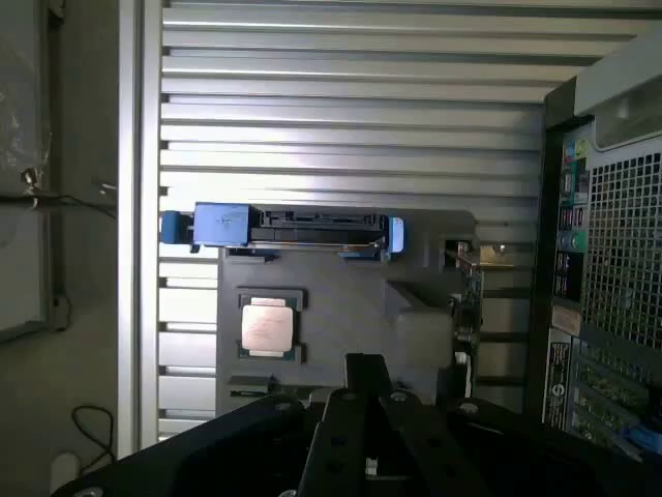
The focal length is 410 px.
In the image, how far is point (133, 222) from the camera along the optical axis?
0.356 meters

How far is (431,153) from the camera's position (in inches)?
13.69

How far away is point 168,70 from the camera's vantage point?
354 mm

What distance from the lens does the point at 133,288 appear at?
359mm

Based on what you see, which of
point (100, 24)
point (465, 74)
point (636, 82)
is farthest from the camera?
point (100, 24)

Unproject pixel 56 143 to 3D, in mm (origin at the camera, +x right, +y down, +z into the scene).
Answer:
(-803, -322, 1180)

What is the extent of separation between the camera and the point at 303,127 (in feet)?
1.147

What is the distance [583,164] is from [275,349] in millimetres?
275

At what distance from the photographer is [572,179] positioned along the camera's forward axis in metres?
0.307

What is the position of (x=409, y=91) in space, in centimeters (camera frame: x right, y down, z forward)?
(6.7, -13.8, 34.6)

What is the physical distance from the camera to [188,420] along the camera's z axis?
0.366 metres

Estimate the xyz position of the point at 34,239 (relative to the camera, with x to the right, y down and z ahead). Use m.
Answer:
(-0.805, -0.037, 1.097)

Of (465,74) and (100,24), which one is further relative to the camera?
(100,24)

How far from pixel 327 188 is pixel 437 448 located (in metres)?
0.287

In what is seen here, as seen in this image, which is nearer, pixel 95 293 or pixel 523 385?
pixel 523 385

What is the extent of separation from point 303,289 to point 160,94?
0.693ft

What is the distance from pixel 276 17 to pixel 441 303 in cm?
28.4

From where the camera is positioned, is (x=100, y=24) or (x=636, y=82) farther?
(x=100, y=24)

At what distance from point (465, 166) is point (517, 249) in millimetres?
84

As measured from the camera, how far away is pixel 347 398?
11.0 centimetres

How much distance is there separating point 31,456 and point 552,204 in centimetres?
159.3

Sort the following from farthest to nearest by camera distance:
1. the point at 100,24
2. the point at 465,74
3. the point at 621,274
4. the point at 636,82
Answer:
1. the point at 100,24
2. the point at 465,74
3. the point at 621,274
4. the point at 636,82

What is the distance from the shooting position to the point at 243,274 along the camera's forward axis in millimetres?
349
